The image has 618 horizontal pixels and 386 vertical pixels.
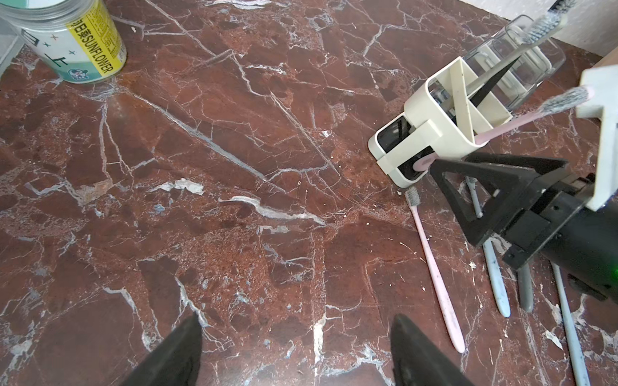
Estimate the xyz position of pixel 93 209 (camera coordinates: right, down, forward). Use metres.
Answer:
(-0.219, 0.016, 0.236)

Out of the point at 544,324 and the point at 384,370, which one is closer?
the point at 384,370

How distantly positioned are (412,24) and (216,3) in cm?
33.3

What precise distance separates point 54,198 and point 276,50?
1.023ft

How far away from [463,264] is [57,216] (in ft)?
1.520

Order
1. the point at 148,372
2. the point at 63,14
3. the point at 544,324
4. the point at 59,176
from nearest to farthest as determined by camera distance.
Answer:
the point at 148,372
the point at 63,14
the point at 59,176
the point at 544,324

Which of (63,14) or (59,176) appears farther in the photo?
(59,176)

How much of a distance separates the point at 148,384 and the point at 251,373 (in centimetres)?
20.8

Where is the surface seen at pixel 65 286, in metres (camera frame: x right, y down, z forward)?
(-0.225, 0.081, 0.214)

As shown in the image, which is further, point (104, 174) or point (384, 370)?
point (384, 370)

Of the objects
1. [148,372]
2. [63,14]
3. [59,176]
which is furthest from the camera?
[59,176]

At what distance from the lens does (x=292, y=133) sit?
0.320 m

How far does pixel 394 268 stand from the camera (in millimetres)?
304

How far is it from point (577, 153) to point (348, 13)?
0.460m

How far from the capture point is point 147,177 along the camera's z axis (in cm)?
25.8

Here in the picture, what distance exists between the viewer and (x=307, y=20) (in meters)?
0.383

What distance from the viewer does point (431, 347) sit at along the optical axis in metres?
0.077

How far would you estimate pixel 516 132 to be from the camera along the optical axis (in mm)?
432

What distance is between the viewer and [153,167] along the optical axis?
262 mm

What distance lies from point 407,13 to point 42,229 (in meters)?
0.595

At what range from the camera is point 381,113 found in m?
0.368

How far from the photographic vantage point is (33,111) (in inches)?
9.63

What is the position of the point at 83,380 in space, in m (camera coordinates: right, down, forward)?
(-0.194, 0.151, 0.200)
